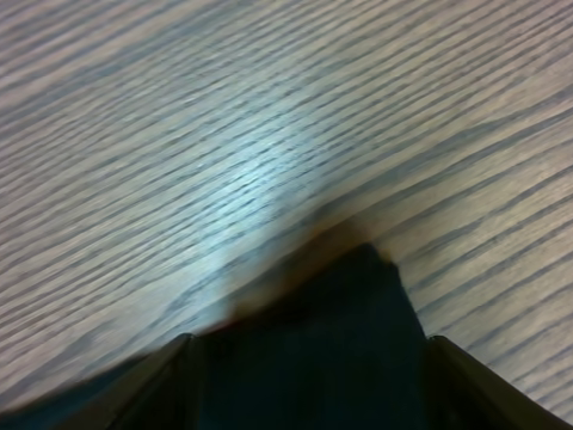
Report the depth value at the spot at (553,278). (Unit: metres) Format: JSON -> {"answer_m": 0.136}
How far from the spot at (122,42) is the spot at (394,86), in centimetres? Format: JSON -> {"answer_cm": 10.1}
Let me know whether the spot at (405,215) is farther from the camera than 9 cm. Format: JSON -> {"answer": true}
